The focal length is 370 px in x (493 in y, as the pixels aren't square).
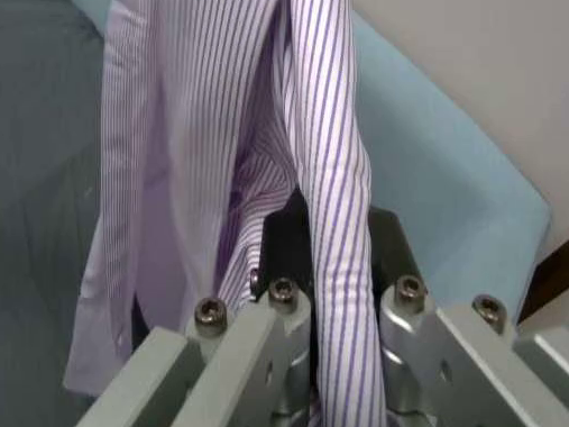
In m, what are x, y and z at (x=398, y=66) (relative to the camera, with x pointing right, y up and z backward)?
(0.219, 0.210, -0.693)

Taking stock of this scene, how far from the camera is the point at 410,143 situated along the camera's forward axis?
26.32 inches

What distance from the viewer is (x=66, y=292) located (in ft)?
1.837

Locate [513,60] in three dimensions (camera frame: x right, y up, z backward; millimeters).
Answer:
(379, 190, -595)

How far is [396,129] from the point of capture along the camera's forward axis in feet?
2.213

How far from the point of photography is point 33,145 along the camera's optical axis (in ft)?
2.174

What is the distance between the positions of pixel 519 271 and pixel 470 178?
5.52 inches

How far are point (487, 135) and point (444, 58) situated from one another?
13.2cm

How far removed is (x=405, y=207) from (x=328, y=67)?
627 millimetres

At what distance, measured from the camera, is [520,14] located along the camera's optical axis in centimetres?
56.6

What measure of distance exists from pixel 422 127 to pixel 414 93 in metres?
0.053

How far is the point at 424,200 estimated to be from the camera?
2.238 feet

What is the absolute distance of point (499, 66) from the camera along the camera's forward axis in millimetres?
611

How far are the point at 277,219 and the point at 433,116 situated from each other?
0.632 m

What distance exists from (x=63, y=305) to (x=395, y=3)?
0.678 m

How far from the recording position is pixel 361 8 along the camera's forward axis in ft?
2.323

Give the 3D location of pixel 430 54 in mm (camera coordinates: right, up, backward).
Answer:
(270, 220, -668)

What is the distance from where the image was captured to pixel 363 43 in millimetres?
696
